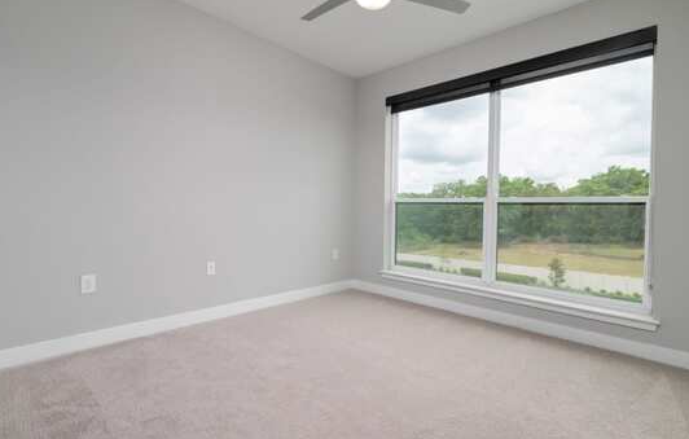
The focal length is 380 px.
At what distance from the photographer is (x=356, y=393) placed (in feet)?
6.80

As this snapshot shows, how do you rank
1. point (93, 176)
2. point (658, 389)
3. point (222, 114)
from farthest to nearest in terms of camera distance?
point (222, 114), point (93, 176), point (658, 389)

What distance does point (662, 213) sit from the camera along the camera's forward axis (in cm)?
251

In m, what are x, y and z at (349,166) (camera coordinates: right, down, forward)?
(0.06, -0.65, 4.59)

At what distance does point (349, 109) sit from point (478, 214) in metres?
2.02

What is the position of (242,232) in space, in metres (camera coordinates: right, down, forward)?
(-0.96, 0.12, 3.57)

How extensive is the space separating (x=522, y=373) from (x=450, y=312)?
1314mm

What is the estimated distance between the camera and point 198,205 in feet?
10.6

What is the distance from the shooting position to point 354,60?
4.05 m

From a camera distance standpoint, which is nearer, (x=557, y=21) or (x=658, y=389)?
(x=658, y=389)

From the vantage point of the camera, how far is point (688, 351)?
2.41 m

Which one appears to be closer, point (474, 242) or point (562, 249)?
point (562, 249)

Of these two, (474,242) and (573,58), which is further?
(474,242)

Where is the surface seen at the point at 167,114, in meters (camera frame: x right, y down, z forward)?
(-1.41, -0.84, 3.01)

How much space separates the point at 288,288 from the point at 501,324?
2.09m

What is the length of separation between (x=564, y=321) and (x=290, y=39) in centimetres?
347

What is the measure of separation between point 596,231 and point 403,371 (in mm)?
1881

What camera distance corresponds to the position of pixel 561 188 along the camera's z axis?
3.09 meters

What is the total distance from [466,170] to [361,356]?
2.14 m

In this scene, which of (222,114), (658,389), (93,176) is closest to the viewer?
(658,389)

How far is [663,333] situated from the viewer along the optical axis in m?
2.50

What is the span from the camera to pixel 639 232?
2706mm

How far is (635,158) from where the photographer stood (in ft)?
8.90
